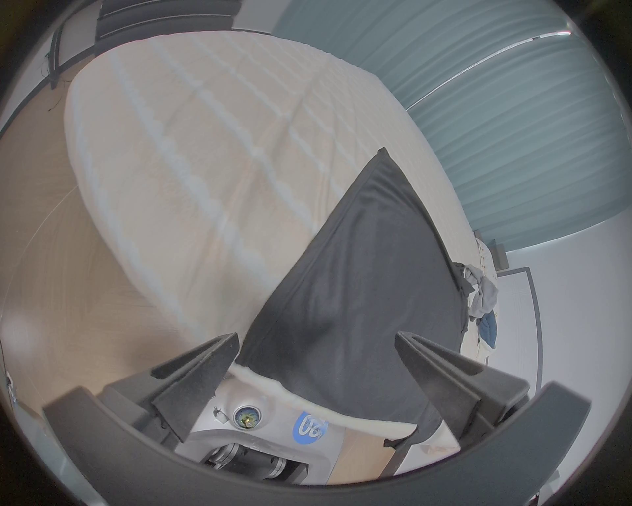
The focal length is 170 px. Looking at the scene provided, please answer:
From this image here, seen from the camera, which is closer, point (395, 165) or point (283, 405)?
point (283, 405)

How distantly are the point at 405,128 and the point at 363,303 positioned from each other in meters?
0.798

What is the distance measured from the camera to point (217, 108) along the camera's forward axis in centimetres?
14.3

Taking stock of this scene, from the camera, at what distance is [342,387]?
15.2 cm

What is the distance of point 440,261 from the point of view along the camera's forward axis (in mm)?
358

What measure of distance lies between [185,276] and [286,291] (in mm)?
83

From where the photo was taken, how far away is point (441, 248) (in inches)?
14.99

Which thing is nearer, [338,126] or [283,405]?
[283,405]

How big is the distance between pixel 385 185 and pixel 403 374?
0.313 metres

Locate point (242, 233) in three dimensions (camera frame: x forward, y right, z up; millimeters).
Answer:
(138, -62, 17)

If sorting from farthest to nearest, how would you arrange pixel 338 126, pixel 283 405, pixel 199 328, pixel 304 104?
pixel 338 126 > pixel 304 104 > pixel 283 405 > pixel 199 328

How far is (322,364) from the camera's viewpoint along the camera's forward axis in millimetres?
145

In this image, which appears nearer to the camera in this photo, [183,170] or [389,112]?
[183,170]

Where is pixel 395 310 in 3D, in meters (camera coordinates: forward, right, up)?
(0.221, 0.114, -0.082)

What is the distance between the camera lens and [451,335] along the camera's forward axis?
346mm

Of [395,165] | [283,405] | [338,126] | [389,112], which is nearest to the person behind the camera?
[283,405]

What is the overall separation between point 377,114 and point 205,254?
593mm

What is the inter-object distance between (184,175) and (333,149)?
20.6 cm

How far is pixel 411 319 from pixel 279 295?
22.5 cm

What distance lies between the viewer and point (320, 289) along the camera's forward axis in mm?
165

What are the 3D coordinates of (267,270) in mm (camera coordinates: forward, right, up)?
(144, -41, -16)

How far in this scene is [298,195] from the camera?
181 millimetres

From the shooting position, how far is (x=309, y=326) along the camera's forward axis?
0.147 meters
